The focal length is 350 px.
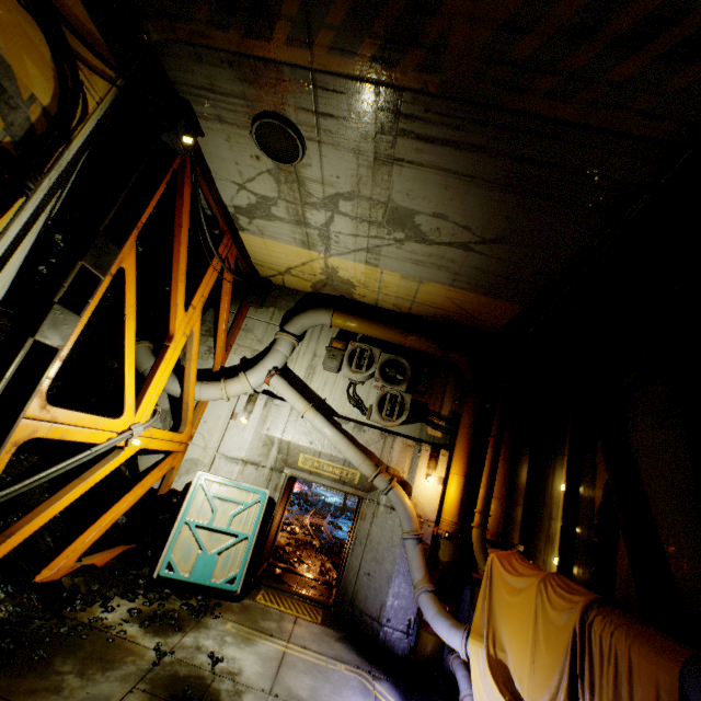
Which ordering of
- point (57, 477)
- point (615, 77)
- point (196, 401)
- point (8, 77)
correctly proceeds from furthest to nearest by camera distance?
point (196, 401) > point (57, 477) > point (615, 77) > point (8, 77)

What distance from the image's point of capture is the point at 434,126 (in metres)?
4.34

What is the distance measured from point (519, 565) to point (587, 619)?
1.86 m

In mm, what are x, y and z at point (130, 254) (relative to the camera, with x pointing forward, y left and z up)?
(5070, 3177, 1386)

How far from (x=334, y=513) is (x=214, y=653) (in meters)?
18.3

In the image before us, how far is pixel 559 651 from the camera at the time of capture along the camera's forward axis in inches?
166

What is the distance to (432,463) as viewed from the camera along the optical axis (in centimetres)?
805

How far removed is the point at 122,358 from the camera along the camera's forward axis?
18.3 ft

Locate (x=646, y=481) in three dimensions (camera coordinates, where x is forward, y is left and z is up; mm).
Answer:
(5230, -4421, -1953)

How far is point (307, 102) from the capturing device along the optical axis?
179 inches

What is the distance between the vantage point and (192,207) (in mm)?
6594

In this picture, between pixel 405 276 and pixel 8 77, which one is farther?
pixel 405 276

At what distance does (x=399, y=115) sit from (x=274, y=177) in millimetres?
2531

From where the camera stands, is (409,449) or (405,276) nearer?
(405,276)

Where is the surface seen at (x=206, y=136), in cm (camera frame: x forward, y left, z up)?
(559, 230, 342)

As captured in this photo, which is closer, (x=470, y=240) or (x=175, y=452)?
(x=470, y=240)

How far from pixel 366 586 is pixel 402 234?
7.29m

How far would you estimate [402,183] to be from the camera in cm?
531

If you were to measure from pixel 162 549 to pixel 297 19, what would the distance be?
9340 millimetres

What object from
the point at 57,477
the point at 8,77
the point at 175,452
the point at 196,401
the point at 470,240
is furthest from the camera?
the point at 196,401

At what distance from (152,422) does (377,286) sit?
219 inches

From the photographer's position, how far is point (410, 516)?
7.34m

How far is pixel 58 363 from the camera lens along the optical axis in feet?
14.5
